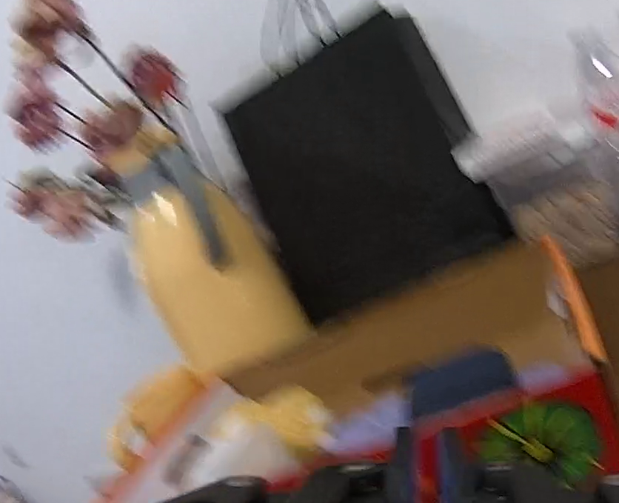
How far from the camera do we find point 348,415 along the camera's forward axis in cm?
44.8

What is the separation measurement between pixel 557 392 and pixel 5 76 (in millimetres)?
1151

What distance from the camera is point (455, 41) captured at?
601 mm

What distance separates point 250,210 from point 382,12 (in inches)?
11.36

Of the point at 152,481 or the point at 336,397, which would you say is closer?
the point at 152,481

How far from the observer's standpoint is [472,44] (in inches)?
23.35

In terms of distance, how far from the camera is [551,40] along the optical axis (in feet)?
1.804

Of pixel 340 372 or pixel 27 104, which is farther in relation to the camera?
pixel 27 104

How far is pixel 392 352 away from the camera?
0.456 metres

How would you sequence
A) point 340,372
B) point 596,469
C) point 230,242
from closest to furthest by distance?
point 596,469 < point 340,372 < point 230,242

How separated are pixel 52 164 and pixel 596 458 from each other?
102.1cm

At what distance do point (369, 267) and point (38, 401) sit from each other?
1084 mm

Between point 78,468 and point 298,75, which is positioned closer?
point 298,75

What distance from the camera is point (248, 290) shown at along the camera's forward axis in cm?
55.0

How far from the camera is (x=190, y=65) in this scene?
2.511 feet

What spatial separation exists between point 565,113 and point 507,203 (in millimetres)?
160

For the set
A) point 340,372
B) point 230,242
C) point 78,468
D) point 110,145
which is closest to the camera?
point 340,372

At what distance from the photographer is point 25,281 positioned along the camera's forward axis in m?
1.129

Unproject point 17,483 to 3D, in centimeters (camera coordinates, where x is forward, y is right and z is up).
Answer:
(155.8, -102.9, -72.6)

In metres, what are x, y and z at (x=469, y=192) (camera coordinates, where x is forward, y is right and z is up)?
(0.531, 0.157, 0.060)

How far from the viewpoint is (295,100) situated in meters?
0.604

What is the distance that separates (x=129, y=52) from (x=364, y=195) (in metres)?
0.486

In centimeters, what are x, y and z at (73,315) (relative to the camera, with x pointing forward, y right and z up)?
(107.8, -50.0, -12.1)
